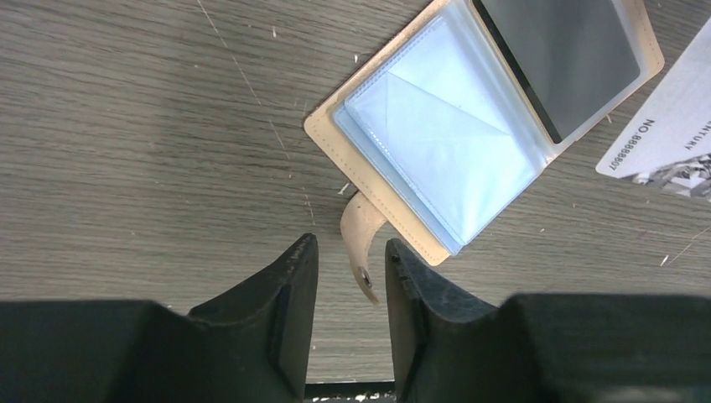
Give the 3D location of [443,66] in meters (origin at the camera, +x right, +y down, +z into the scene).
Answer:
(0.038, -0.060, 0.157)

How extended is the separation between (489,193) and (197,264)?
14.4 cm

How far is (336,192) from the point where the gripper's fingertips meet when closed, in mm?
32

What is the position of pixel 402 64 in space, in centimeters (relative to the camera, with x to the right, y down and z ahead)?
(2.0, -5.9, 15.3)

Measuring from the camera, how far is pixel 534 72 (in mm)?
167

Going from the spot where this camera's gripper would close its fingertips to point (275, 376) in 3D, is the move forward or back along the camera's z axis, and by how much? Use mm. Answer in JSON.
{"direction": "back", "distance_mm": 71}

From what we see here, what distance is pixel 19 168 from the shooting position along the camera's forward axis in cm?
13.6

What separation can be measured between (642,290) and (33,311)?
0.320 m

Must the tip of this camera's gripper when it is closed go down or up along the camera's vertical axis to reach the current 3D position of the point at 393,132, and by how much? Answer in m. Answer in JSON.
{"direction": "up", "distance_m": 0.049}

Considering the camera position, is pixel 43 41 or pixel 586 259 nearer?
pixel 43 41

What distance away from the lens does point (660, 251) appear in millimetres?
241

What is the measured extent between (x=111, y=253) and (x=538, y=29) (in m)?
0.213

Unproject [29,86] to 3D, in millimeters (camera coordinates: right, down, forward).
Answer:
(-117, -42, 129)

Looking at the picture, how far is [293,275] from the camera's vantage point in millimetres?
101

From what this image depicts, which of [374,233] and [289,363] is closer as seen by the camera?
[289,363]

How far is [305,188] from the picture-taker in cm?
16.6

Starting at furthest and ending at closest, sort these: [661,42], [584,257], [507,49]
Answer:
[584,257] → [661,42] → [507,49]

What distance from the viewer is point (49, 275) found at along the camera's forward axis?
0.151 metres

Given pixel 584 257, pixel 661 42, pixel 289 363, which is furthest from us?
pixel 584 257

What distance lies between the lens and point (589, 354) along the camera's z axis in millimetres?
31

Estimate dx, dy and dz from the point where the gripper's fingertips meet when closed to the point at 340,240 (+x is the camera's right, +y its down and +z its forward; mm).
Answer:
(-5, 0, 30)

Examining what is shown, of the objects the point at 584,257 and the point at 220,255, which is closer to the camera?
the point at 220,255

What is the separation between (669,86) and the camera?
115 millimetres

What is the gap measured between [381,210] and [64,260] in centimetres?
13.9

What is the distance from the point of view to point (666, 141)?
0.418 ft

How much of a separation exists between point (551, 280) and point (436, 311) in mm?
187

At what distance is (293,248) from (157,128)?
0.075 metres
